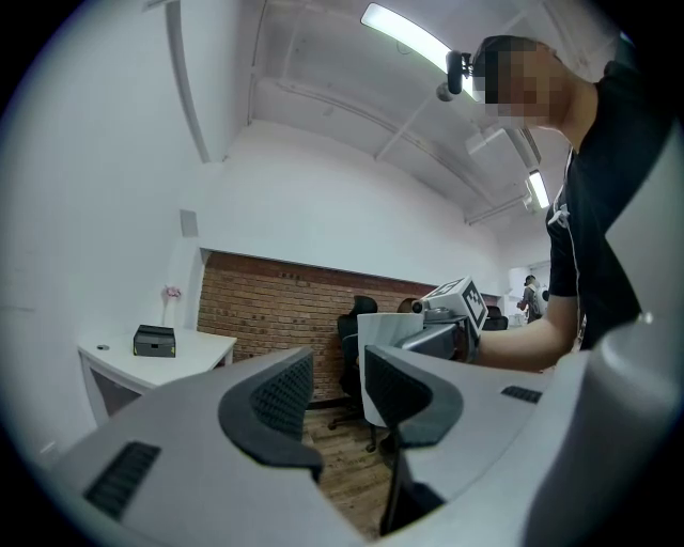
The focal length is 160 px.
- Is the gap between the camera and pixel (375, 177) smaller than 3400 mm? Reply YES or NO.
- YES
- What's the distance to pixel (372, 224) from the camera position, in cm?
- 166.0 cm
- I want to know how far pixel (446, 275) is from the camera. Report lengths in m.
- 2.064 m
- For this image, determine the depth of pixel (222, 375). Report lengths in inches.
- 2.5 in
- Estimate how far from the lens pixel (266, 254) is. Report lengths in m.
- 1.228 m
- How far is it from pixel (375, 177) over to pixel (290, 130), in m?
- 1.158 m
